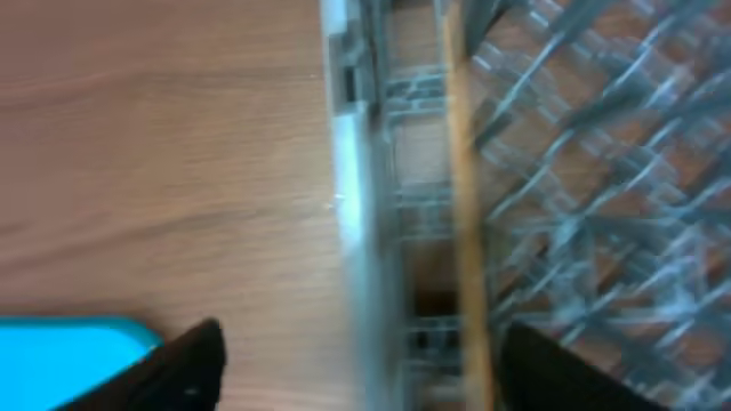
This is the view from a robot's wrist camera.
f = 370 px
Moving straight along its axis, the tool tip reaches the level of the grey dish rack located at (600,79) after 14.9 cm.
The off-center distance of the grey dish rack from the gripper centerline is 13.5 cm to the right.
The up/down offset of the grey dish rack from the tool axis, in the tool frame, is 4.9 cm up.
